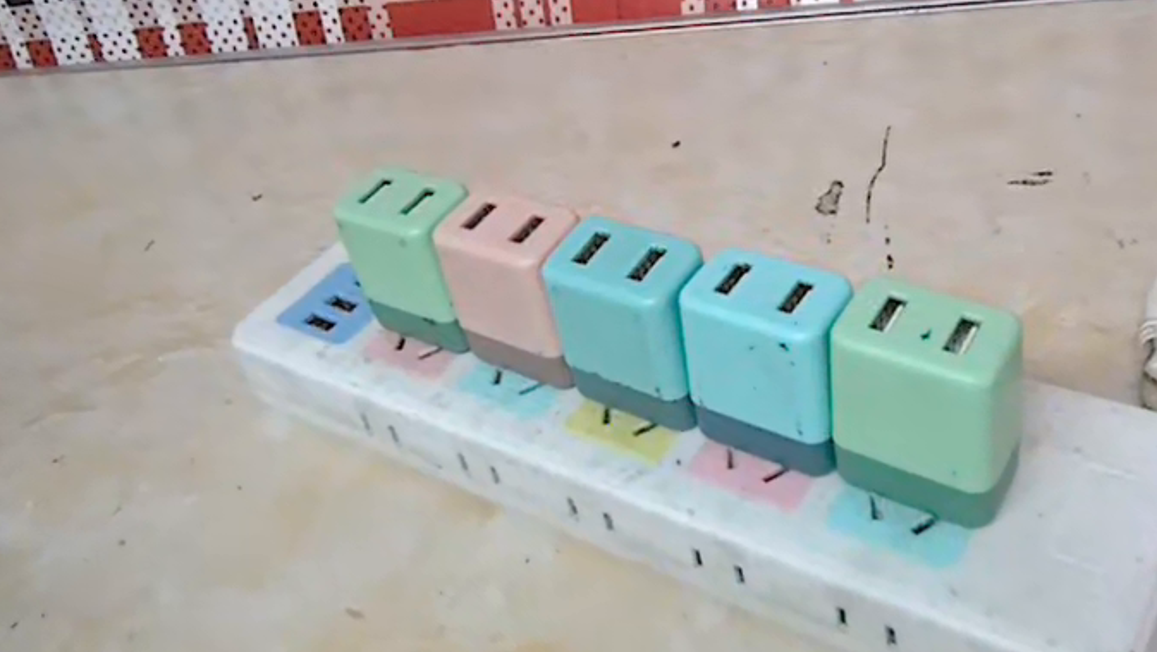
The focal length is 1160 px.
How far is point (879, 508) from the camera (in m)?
0.286
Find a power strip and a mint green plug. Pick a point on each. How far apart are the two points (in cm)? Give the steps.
Power strip: at (1015, 611), depth ≈ 25.8 cm
Mint green plug: at (924, 353), depth ≈ 25.8 cm
Gap across the image ≈ 5.7 cm
Depth gap = 25.8 − 25.8 = 0.0 cm
Straight-line distance = √(gap across the image² + depth gap²) = √(5.7² + 0.0²) = 5.7 cm
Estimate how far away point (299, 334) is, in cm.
38.4
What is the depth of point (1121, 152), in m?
0.445
